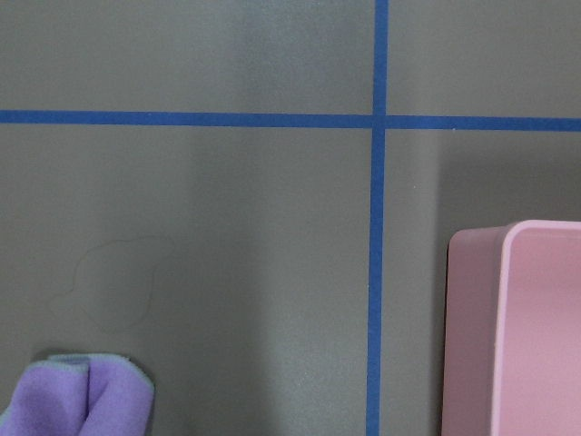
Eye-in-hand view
Point (196, 270) and point (14, 201): distance, in cm?
roughly 14.8 cm

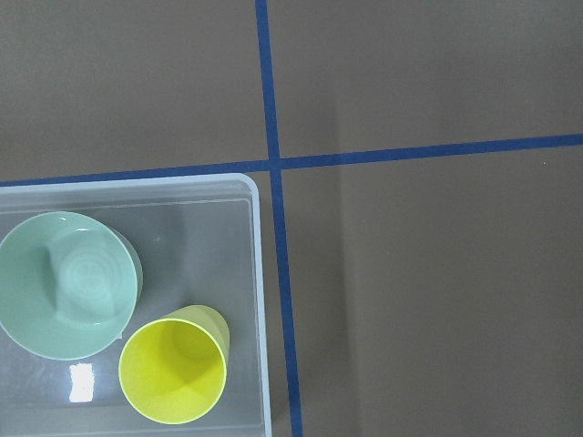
Point (501, 309) and point (10, 266): distance, in cm?
roughly 42.7 cm

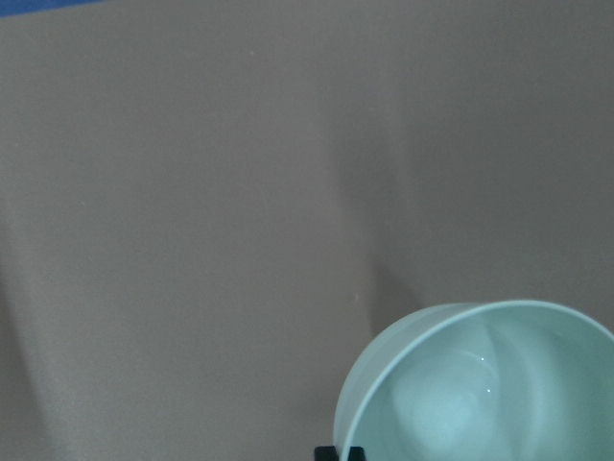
Point (290, 158) and point (256, 278): distance, in cm?
roughly 5.8 cm

